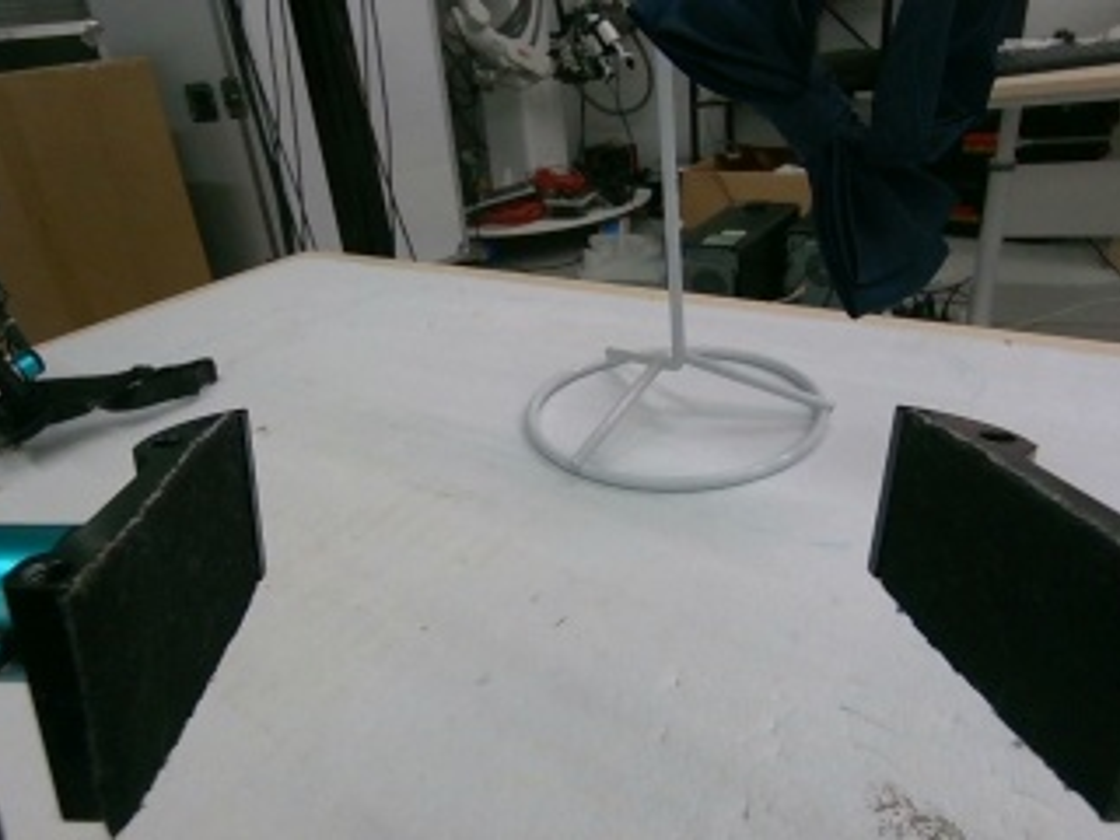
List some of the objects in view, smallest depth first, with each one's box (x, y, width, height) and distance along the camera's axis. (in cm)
1. dark blue cloth: [630, 0, 388, 318]; 21.9 cm
2. brown cardboard box: [679, 161, 133, 67]; 257.4 cm

